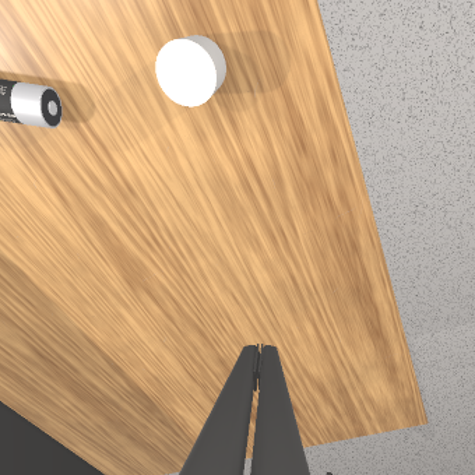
(1) Looking at the image, is the battery at (10, 101) situated on the gripper's left or right? Return JSON.
Solution: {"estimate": "left"}
(2) Which is the shorter reach from the fingertips, the spot at pixel (151, 292) or the cylinder? Return JSON.
Solution: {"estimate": "cylinder"}
(3) Give the end-effector-frame move to the spot at pixel (62, 76), all three parts. (Unit: cm) Return JSON. Positive means right and down and forward.
Solution: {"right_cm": -18.4, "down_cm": -10.5, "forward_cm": 23.6}
(4) Would you say the spot at pixel (313, 199) is less than 11cm from the gripper's fingertips? Return JSON.
Solution: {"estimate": false}
